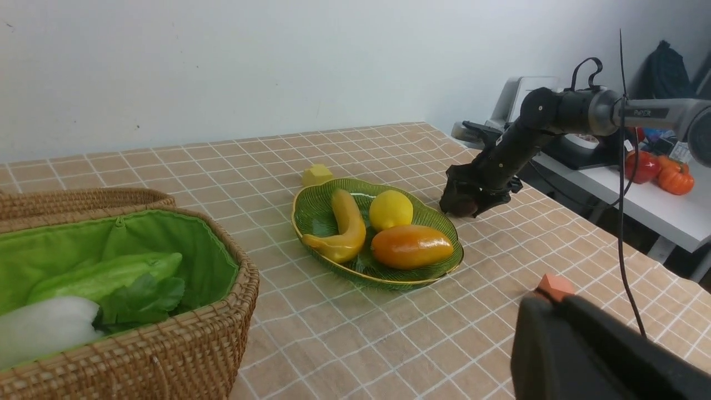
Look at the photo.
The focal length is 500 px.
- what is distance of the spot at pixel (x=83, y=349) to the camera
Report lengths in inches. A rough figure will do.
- 13in.
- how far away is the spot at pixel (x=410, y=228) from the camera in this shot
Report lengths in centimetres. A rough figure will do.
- 67cm.
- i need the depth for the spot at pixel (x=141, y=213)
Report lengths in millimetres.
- 466mm.
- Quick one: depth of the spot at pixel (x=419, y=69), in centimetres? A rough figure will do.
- 112cm.
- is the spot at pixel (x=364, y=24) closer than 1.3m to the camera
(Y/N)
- Y.
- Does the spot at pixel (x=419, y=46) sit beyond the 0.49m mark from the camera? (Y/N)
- Y.
